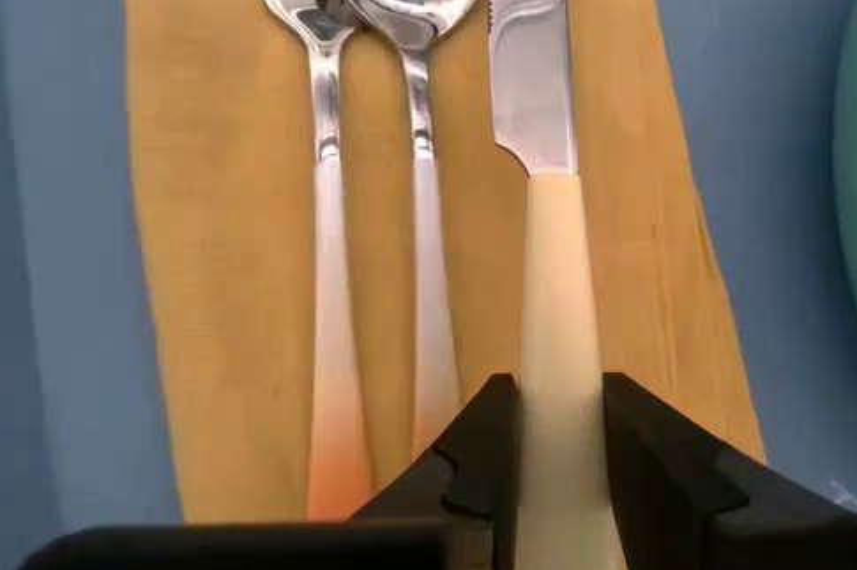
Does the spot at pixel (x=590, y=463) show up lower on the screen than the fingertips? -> yes
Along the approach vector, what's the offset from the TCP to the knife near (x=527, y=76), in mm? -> 33 millimetres
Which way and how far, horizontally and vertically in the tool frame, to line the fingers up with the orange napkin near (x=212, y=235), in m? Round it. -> 0.07 metres to the left; 0.03 metres up
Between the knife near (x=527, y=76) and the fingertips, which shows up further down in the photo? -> the fingertips
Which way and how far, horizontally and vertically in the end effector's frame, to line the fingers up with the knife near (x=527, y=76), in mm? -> 4 millimetres to the left; 57 millimetres up
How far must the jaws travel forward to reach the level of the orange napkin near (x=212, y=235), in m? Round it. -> 0.02 metres
